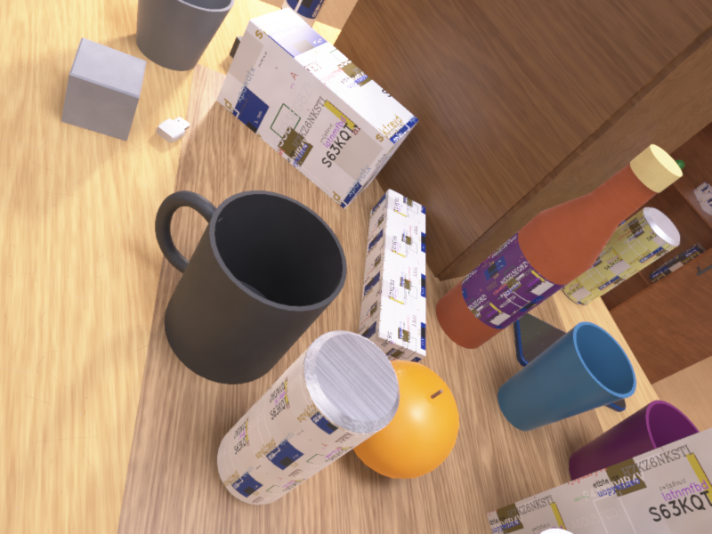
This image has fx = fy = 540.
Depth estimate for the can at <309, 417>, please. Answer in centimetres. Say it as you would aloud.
Twenty-five centimetres
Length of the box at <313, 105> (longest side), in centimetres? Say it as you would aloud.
Seventeen centimetres
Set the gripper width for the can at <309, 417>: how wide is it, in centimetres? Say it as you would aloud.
Five centimetres
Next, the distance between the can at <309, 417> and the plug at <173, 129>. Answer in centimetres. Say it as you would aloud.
Thirty-two centimetres
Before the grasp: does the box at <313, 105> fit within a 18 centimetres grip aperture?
Yes
